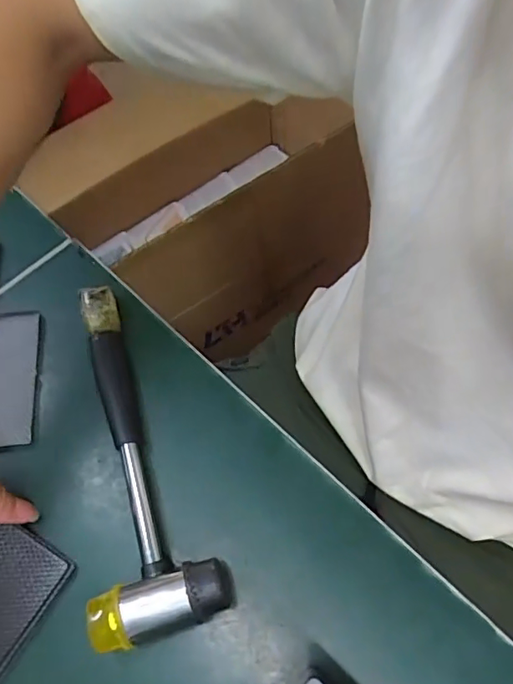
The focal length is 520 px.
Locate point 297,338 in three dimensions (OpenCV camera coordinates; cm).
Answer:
(4.8, -0.4, 60.3)

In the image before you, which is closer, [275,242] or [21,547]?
[21,547]

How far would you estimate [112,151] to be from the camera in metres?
0.923

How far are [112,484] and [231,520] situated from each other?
0.282 ft

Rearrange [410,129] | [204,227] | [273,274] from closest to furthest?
[410,129]
[204,227]
[273,274]

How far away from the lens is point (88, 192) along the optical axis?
928 millimetres

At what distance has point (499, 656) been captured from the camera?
29.1 centimetres

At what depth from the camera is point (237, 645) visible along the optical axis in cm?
30.0

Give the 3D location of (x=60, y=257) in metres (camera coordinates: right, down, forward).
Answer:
(-0.165, -0.070, 0.442)

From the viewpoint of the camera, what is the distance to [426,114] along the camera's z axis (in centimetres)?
25.1

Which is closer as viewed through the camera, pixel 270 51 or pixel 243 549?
pixel 270 51

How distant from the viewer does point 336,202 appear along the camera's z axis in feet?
2.662

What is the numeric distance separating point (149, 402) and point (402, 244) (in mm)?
203

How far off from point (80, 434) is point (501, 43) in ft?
1.084

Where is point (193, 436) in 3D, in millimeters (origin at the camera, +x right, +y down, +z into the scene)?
(-45, 67, 363)

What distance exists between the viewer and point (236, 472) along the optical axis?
1.144 feet

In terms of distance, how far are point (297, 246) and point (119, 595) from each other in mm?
637

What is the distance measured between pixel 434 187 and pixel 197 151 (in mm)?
778

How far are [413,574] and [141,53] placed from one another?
34.1 cm

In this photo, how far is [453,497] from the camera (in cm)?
47.0

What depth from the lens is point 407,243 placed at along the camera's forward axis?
1.004 feet

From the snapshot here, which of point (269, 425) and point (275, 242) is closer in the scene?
point (269, 425)

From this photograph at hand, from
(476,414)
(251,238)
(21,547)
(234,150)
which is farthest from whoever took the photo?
(234,150)
